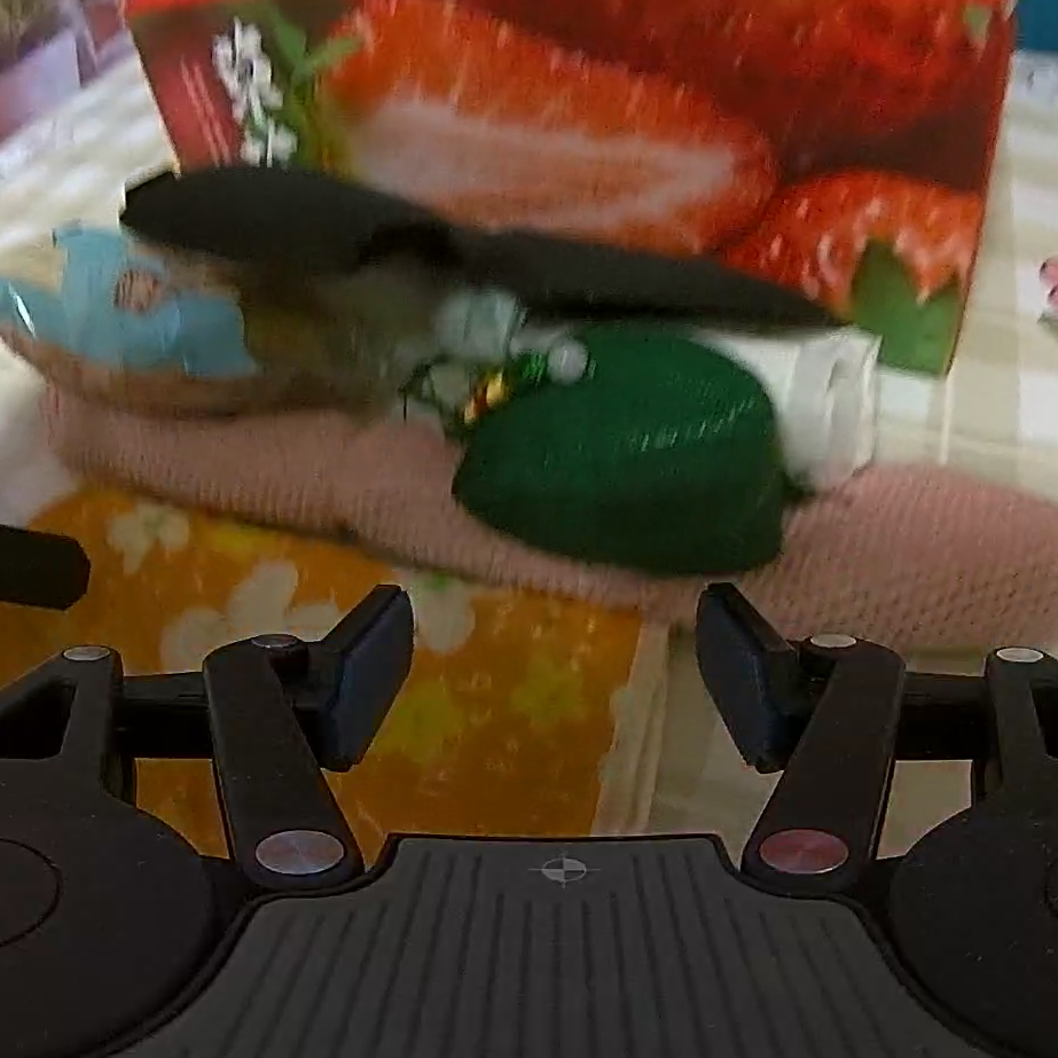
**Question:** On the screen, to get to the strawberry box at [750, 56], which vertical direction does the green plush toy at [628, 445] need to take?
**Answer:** up

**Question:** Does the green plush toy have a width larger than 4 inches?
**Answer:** no

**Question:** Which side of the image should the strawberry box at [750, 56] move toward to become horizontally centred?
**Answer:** left

